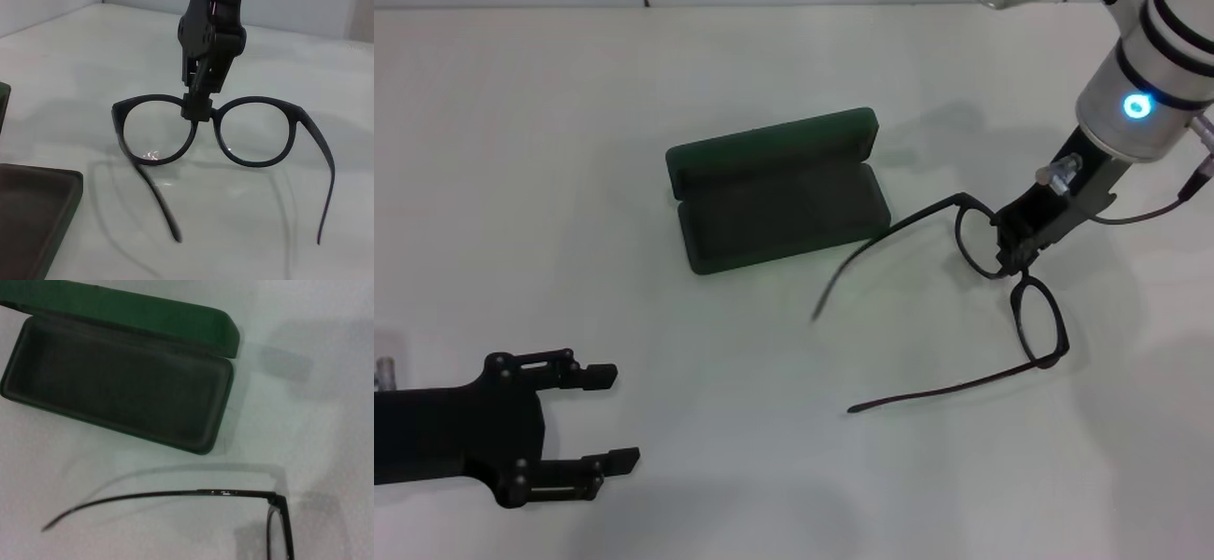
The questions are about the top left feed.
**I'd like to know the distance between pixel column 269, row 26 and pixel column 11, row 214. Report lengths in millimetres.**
About 613 mm.

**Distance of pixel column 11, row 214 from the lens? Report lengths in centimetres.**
About 35.5 cm.

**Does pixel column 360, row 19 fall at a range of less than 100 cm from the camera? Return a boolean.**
True

